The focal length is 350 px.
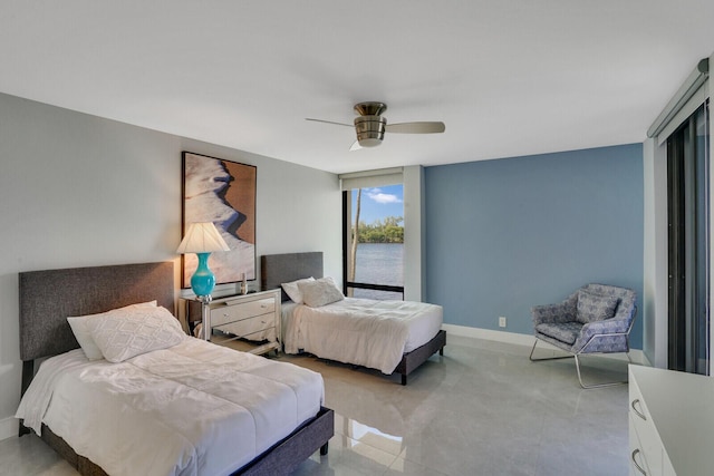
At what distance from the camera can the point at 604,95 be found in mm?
2494

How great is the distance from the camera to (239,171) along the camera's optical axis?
3979 millimetres

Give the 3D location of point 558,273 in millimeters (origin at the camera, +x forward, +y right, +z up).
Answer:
(4234, 2458, -436)

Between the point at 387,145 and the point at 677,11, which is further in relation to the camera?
the point at 387,145

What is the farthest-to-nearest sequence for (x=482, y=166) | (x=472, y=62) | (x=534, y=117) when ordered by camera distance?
(x=482, y=166) → (x=534, y=117) → (x=472, y=62)

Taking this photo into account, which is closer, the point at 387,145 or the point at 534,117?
the point at 534,117

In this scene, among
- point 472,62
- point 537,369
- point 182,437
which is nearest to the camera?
point 182,437

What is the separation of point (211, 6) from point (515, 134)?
295 cm

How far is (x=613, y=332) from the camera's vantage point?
3.23 metres

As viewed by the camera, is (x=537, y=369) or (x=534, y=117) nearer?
(x=534, y=117)

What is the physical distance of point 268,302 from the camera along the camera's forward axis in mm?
3854

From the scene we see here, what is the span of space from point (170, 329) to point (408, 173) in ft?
11.7

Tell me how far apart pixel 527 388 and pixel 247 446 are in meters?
2.62

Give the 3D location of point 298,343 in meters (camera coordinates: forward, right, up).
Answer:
(3.92, -0.66, -1.20)

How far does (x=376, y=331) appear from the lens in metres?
3.43

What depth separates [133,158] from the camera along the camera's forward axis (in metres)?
3.08

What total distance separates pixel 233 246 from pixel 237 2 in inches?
110

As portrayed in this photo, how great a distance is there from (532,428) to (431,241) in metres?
2.90

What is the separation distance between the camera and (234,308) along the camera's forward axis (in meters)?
3.50

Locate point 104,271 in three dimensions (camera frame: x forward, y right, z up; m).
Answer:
(2.81, -2.05, -0.27)

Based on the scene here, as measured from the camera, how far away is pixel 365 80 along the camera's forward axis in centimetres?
223

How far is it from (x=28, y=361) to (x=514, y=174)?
512 centimetres

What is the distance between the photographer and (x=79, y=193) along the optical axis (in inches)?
108
